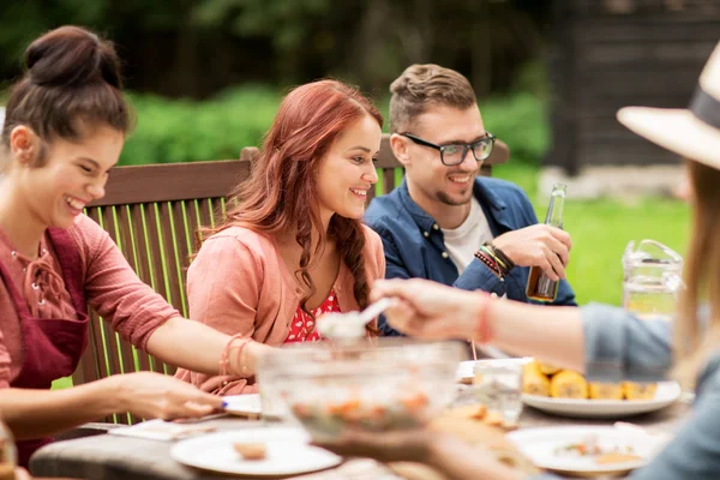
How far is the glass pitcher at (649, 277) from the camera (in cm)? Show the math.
Edges: (653, 239), (653, 314)
Actual size: about 19.1 cm
Size in the image = 314 - 239 = 75 px
Focal length: about 1100 px
Distance from the camera = focal length * actual size / size in the image = 1100 * 19.1 / 75 = 280.1 cm
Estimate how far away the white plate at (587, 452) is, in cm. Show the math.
Edges: (513, 443), (668, 436)
Actual size: about 29.0 cm
Size in the image = sqrt((668 - 513)^2 + (443 - 436)^2) = 155 px
Distance from the camera = focal length * actual size / size in the image = 1100 * 29.0 / 155 = 205.8 cm
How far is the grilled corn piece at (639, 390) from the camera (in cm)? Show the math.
Edges: (622, 390), (656, 390)
Actual size: about 7.0 cm
Size in the image = 656 - 622 = 34 px
Distance from the camera = focal length * actual size / size in the image = 1100 * 7.0 / 34 = 226.5 cm
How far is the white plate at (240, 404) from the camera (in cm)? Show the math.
Edges: (222, 405), (261, 405)
Actual size: about 8.3 cm
Size in the image = 261 - 222 = 39 px
Distance from the camera = focal length * actual size / size in the image = 1100 * 8.3 / 39 = 234.1 cm
